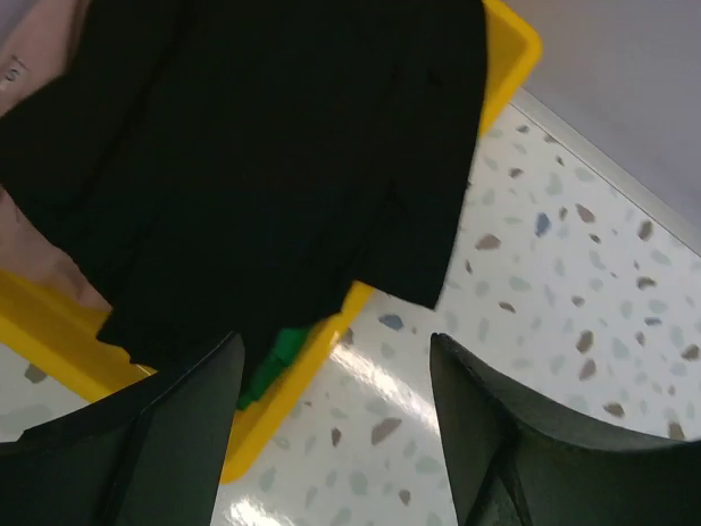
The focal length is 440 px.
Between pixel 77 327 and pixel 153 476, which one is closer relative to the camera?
pixel 153 476

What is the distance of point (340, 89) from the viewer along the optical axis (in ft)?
0.84

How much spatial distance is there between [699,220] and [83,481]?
1.601ft

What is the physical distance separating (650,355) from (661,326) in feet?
0.09

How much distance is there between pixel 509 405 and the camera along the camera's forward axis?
3.41 inches

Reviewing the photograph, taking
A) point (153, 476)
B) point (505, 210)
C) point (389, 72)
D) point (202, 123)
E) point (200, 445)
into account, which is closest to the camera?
point (153, 476)

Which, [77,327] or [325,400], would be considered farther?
[325,400]

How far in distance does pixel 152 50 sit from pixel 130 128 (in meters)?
0.04

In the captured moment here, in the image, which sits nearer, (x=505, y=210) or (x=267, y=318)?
(x=267, y=318)

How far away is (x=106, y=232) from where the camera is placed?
0.801ft

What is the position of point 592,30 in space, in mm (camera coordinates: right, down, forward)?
(171, -165, 309)

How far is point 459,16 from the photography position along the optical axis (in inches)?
10.75

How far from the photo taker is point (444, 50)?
10.89 inches

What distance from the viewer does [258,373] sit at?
27.5 cm

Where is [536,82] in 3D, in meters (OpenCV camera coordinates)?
(0.159, -0.154, 0.374)

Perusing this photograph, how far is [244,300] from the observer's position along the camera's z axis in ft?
0.83

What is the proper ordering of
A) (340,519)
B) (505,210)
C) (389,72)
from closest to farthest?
(389,72) → (340,519) → (505,210)

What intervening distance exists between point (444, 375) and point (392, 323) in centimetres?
20.9

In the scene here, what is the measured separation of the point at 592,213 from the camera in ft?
1.24

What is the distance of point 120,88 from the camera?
24.1 cm

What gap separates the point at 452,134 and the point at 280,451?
0.24 metres

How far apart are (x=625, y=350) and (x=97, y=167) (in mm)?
409

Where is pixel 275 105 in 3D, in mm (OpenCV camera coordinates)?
(-42, -88, 247)
